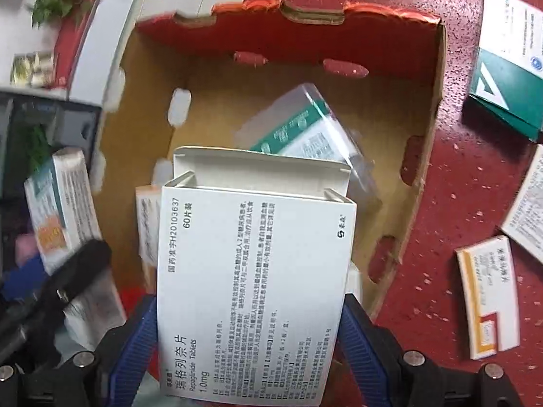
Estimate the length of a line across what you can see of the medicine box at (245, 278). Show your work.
Real span ≈ 6.8 cm
Endpoints: (154, 268), (346, 290)
Span in the image = √((346 − 154)² + (290 − 268)²) = 193 px
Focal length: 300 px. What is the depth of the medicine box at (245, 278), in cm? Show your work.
Depth = focal length × real span ÷ span in the image = 300 × 6.8 ÷ 193 = 10.6 cm
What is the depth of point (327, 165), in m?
0.12
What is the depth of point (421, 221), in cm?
19.5
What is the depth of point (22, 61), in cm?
99.5
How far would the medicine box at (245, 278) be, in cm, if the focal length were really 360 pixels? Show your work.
Depth = focal length × real span ÷ span in the image = 360 × 6.8 ÷ 193 = 12.7 cm
